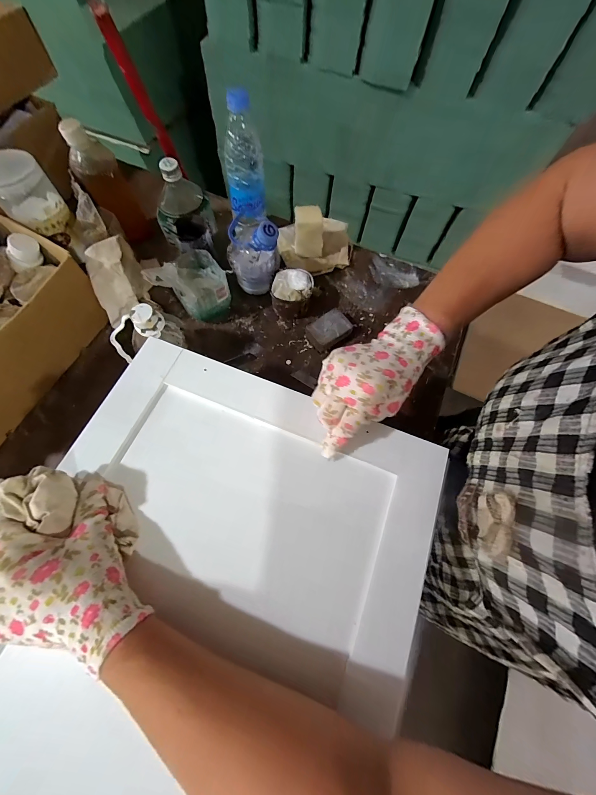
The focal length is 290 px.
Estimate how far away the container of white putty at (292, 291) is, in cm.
49.9
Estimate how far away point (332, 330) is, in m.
0.483
